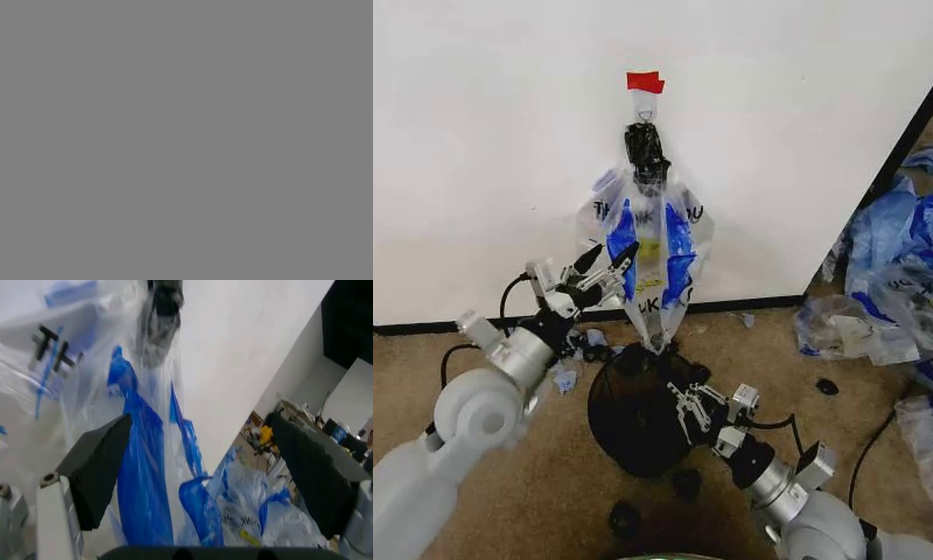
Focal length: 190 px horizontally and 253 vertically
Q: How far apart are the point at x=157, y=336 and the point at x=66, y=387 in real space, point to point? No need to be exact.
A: About 123 mm.
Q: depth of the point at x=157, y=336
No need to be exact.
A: About 260 mm.
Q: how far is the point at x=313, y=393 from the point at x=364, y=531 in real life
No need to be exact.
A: About 5275 mm.
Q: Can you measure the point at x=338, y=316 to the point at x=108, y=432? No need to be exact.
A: About 5068 mm.
